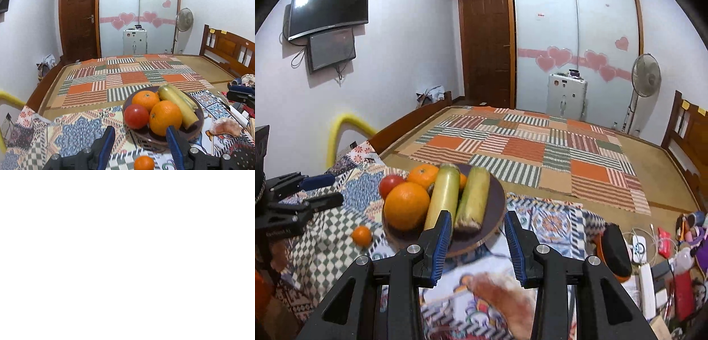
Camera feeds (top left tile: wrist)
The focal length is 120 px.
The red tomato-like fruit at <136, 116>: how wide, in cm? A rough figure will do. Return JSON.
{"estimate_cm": 5}

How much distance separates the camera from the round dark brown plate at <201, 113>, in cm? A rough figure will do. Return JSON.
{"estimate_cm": 26}

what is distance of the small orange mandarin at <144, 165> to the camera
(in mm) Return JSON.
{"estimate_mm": 158}

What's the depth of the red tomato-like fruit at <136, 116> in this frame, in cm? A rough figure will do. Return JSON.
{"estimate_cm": 20}

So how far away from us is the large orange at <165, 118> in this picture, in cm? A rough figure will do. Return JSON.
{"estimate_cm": 19}

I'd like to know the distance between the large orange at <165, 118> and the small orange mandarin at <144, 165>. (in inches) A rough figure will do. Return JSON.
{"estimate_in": 3}

